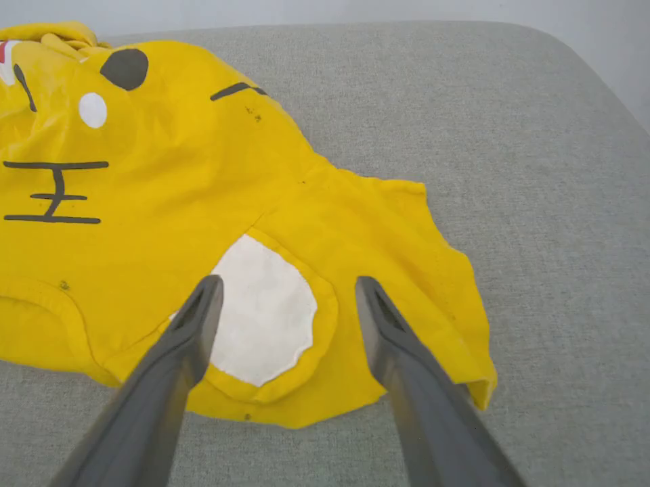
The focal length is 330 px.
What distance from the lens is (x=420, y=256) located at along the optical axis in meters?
0.182

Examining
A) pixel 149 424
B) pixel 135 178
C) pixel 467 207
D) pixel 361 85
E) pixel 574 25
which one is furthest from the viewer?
pixel 574 25

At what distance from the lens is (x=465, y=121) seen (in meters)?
0.261

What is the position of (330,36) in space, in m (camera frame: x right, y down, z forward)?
(0.006, -0.209, 0.336)

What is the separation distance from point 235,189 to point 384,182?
89 mm

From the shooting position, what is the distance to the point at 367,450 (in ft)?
0.501

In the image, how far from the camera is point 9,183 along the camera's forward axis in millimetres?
180

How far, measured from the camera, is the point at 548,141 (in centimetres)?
25.8

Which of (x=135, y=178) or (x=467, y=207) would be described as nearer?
(x=135, y=178)

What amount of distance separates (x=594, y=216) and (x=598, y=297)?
0.191 ft

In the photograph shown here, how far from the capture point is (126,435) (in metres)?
0.055

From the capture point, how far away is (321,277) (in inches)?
6.72

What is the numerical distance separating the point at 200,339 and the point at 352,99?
0.235 metres

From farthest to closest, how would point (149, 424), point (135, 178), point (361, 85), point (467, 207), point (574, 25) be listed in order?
1. point (574, 25)
2. point (361, 85)
3. point (467, 207)
4. point (135, 178)
5. point (149, 424)

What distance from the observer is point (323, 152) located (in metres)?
0.229

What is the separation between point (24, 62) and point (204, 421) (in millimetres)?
255

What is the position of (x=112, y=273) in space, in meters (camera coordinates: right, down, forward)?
(-0.115, 0.016, 0.169)

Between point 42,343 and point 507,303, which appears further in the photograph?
point 507,303

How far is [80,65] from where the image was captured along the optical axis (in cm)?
18.1

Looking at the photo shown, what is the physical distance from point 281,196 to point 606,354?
0.624ft

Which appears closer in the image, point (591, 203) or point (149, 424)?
point (149, 424)

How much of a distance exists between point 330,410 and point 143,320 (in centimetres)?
10.2

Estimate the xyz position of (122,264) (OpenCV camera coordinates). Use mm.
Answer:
(-110, 12, 171)
